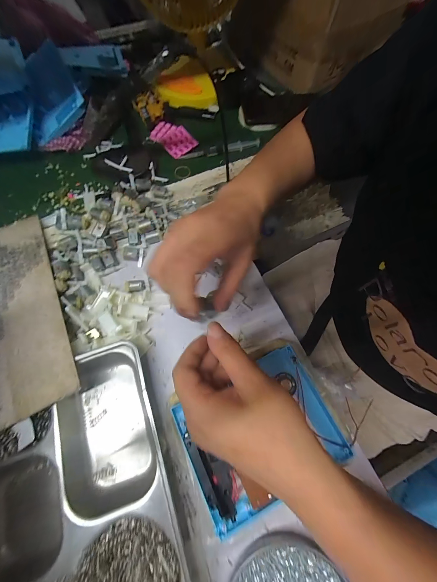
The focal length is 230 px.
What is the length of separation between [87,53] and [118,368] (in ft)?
2.23

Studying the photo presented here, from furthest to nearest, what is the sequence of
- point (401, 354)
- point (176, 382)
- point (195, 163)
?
1. point (195, 163)
2. point (401, 354)
3. point (176, 382)

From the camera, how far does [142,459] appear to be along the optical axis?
27.3 centimetres

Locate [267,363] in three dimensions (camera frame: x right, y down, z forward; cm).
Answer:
(6.1, 8.9, 28.4)

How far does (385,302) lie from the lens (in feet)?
0.69

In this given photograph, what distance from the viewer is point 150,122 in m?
0.47

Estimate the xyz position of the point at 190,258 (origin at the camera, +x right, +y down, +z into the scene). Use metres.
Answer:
(-0.019, -0.022, 0.159)

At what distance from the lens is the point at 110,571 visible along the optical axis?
21.4 centimetres

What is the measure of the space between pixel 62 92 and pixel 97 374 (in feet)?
1.71

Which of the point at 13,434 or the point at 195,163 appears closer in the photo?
the point at 13,434

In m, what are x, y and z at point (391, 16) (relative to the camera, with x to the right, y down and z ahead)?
(0.343, -0.543, 0.456)

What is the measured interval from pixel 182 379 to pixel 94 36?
2.920ft

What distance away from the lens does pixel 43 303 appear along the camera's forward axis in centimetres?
30.7

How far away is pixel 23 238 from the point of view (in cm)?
35.7

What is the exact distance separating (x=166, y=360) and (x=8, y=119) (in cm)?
53.5

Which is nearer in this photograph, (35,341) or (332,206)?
(35,341)

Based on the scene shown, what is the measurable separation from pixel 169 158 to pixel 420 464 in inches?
32.62

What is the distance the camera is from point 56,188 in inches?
16.94

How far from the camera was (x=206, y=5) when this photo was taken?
461mm

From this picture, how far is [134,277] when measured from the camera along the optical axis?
0.37m

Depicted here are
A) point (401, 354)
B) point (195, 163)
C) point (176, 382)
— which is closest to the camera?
point (176, 382)

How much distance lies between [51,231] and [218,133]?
1.185ft

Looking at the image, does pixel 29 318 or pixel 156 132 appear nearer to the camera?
pixel 29 318
